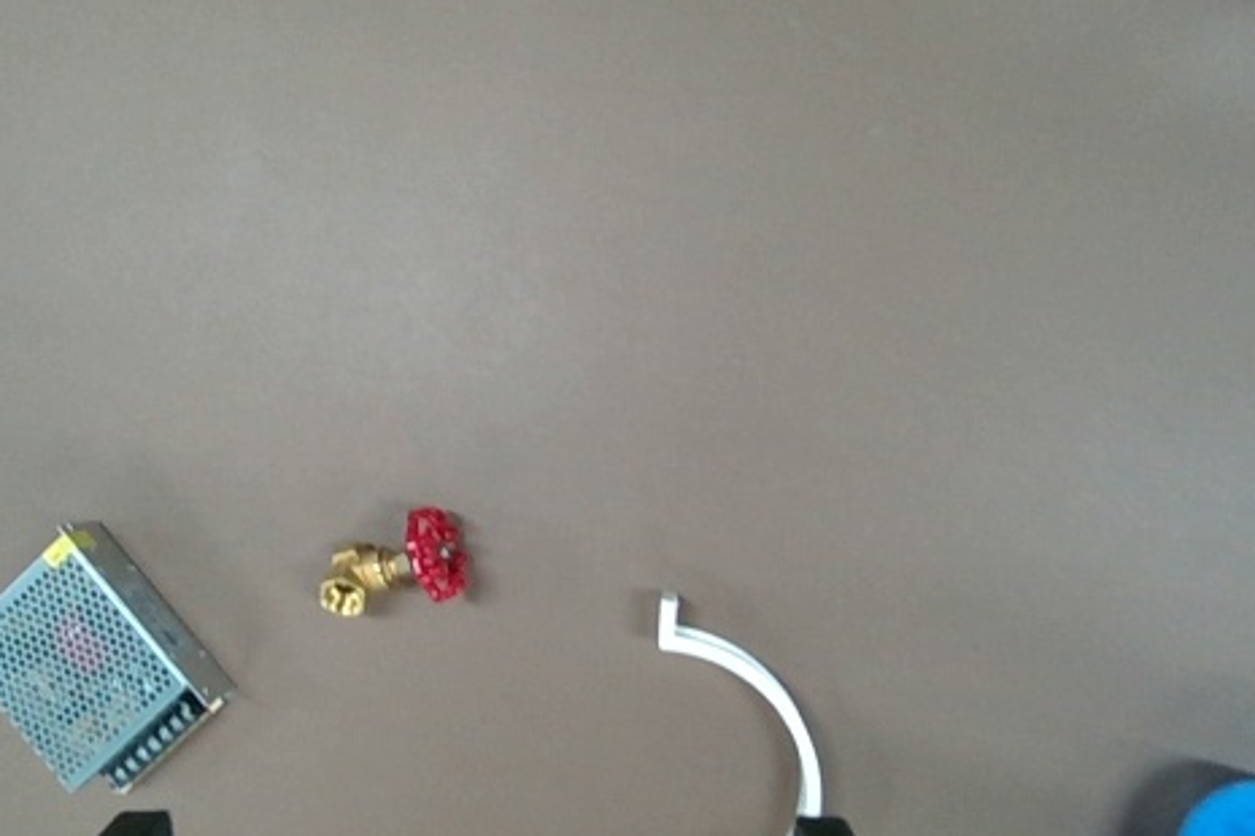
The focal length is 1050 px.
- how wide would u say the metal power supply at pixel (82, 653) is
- 11.0 centimeters
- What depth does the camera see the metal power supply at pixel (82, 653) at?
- 58.0 centimeters
